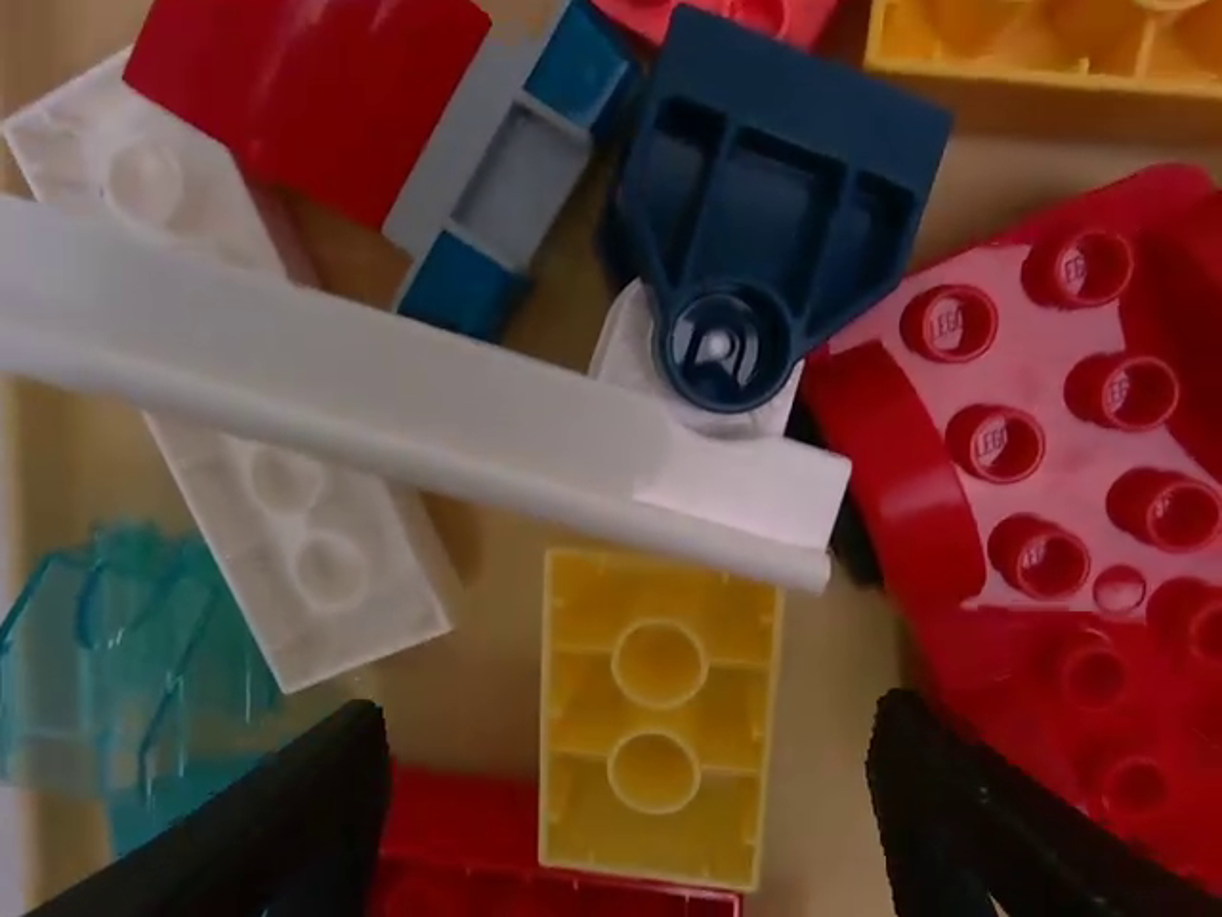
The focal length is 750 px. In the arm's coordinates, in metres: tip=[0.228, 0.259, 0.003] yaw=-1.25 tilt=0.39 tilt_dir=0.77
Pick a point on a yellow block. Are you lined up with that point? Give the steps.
Yellow block: at (657, 717)
Spot straight below the gripper: (642, 706)
Offset right in the image ≈ 0.002 m
Offset up in the image ≈ -0.002 m
Image right, in the arm's axes = (cos(yaw), sin(yaw)) = (cos(-1.25), sin(-1.25)) = (0.315, -0.949)
Image up, in the arm's axes = (-sin(yaw), cos(yaw)) = (0.949, 0.315)
Move = offset right × image right + offset up × image up = 0.002 × (0.315, -0.949) + (-0.002) × (0.949, 0.315) = (-0.001, -0.003) m
Goal = tip + move = (0.228, 0.259) + (-0.001, -0.003) = (0.227, 0.256) m
Length of the move = √((-0.001)² + (-0.003)²) = 0.003 m
Lined up (within 0.02 m)? 0.003 < 0.02, so yes
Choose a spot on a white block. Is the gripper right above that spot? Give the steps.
White block: at (287, 516)
Spot straight below the gripper: (642, 706)
Offset right in the image ≈ -0.056 m
Offset up in the image ≈ 0.025 m
Image right, in the arm's axes = (cos(yaw), sin(yaw)) = (cos(-1.25), sin(-1.25)) = (0.315, -0.949)
Image up, in the arm's axes = (-sin(yaw), cos(yaw)) = (0.949, 0.315)
Move = offset right × image right + offset up × image up = -0.056 × (0.315, -0.949) + 0.025 × (0.949, 0.315) = (0.006, 0.061) m
Goal = tip + move = (0.228, 0.259) + (0.006, 0.061) = (0.234, 0.320) m
Length of the move = √(0.006² + 0.061²) = 0.061 m
Lined up (within 0.02 m)? 0.061 ≥ 0.02, so no
